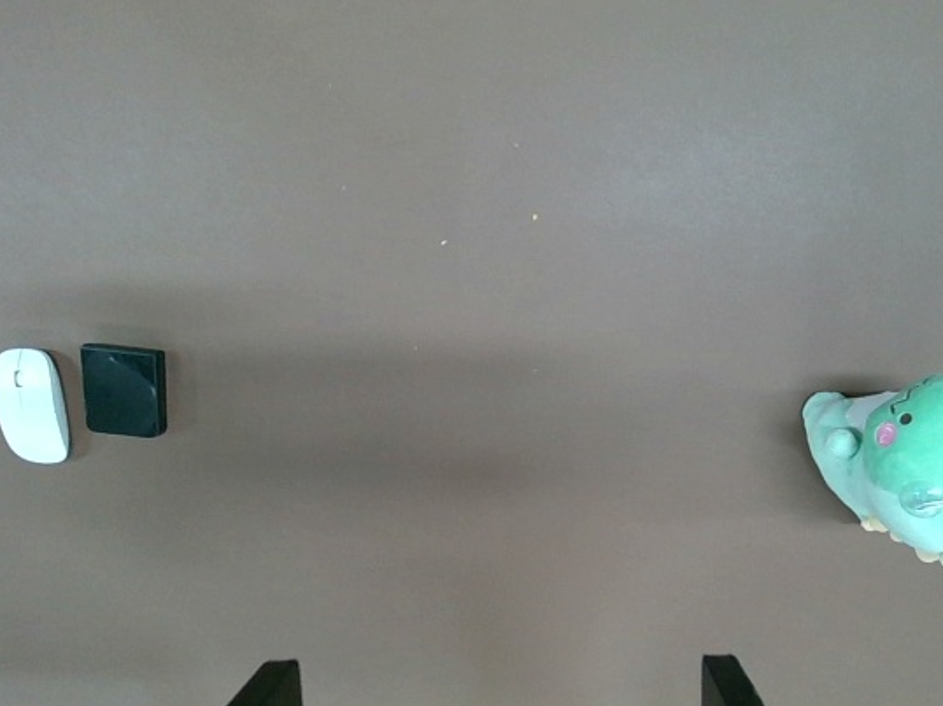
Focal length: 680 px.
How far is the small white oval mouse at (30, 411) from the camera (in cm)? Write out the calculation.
True span: about 11.2 cm
Edges: (20, 349), (39, 463)
Apparent span = sqrt((39 - 20)^2 + (463 - 349)^2) = 116 px
Distance from the camera = focal length * true span / apparent span = 680 * 11.2 / 116 = 65.7 cm
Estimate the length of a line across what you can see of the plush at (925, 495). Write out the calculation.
True span: about 12.8 cm
Edges: (909, 386), (936, 561)
Apparent span = sqrt((936 - 909)^2 + (561 - 386)^2) = 177 px
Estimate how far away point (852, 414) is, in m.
0.535
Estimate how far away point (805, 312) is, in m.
0.586
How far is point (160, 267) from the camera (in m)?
0.617
